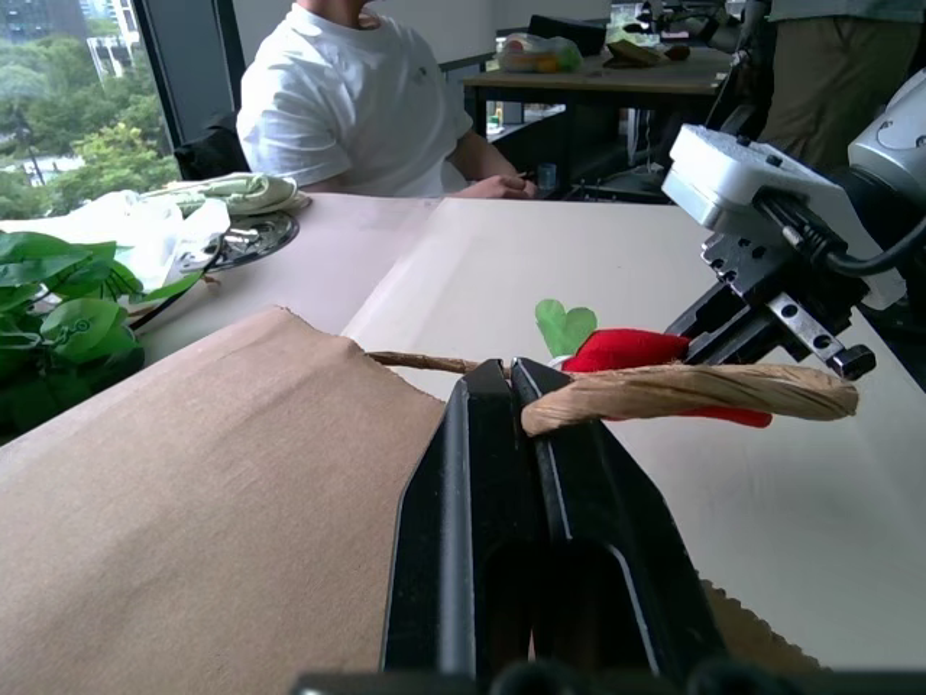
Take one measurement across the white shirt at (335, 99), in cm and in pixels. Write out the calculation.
True size: about 37.4 cm
Endpoints: (244, 87), (470, 119)
Size in the image = sqrt((470 - 244)^2 + (119 - 87)^2) = 228 px
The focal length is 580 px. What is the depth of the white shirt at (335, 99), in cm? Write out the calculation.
Distance = focal length * true size / size in the image = 580 * 37.4 / 228 = 95.1 cm
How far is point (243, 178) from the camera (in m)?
0.665
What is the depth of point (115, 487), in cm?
17.1
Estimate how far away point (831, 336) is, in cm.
20.3
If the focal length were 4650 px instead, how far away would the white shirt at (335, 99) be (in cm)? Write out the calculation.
Distance = focal length * true size / size in the image = 4650 * 37.4 / 228 = 762.8 cm
